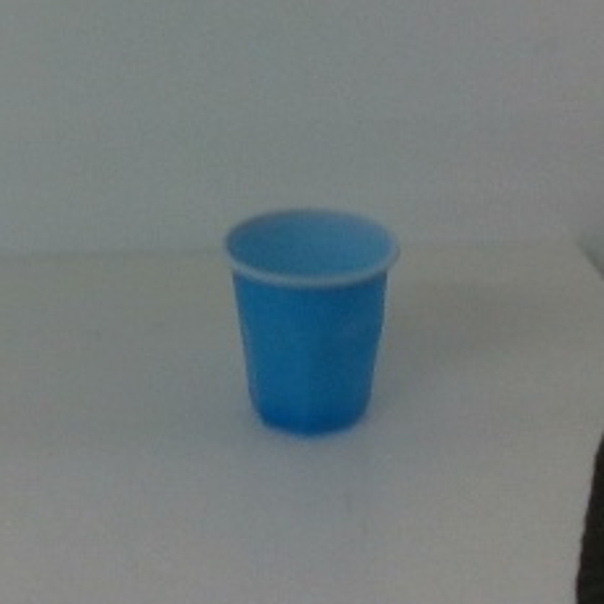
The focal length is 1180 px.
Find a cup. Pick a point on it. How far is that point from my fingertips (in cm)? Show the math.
Where the fingertips would meet: pixel (220, 518), depth ≈ 11.9 cm
Cup: pixel (325, 294), depth ≈ 44.4 cm
Forward = object depth - fingertip depth = 44.4 - 11.9 = 32.5 cm
Right of the fingertips ≈ 6.0 cm
Down from the fingertips ≈ 0.3 cm
Straight-line distance = sqrt(forward^2 + right^2 + down^2) = sqrt(32.5^2 + 6.0^2 + 0.3^2) = 33.1 cm
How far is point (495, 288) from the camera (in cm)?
61.3
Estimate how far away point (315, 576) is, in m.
0.41
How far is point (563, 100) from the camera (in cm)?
62.8
